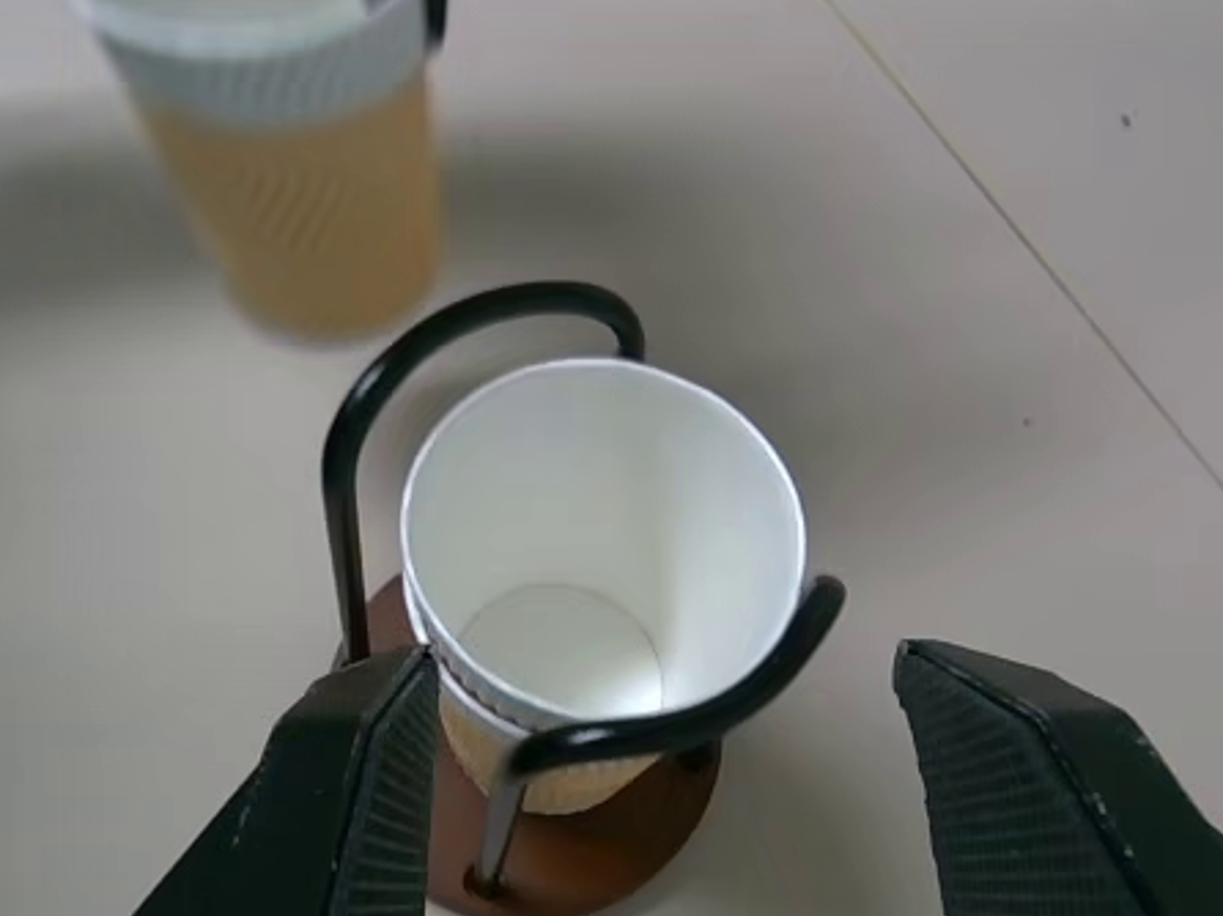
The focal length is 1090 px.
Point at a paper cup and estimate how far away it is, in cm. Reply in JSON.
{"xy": [601, 522], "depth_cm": 26.2}
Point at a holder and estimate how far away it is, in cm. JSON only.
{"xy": [686, 736], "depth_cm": 17.5}
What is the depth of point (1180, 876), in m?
0.066
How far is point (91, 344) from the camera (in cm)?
33.7
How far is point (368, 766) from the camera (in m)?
0.076
